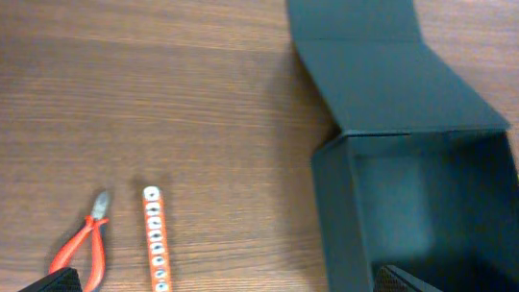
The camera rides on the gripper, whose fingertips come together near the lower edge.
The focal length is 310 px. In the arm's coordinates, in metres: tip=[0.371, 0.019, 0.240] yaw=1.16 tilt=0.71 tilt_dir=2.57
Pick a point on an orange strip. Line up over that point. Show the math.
Orange strip: at (153, 196)
Where the gripper would land: (196, 259)
Error right in the image ~ -0.047 m
Error up in the image ~ 0.063 m
Image right, in the arm's axes = (cos(yaw), sin(yaw)) = (cos(1.16), sin(1.16)) = (0.399, 0.917)
Image up, in the arm's axes = (-sin(yaw), cos(yaw)) = (-0.917, 0.399)
Move = error right * image right + error up * image up = -0.047 * (0.399, 0.917) + 0.063 * (-0.917, 0.399) = (-0.077, -0.018) m
New position = tip + move = (0.371, 0.019) + (-0.077, -0.018) = (0.294, 0.001) m
Length of the move = sqrt((-0.077)**2 + (-0.018)**2) = 0.079 m
Lined up already (within 0.02 m)? 0.079 >= 0.02, so no
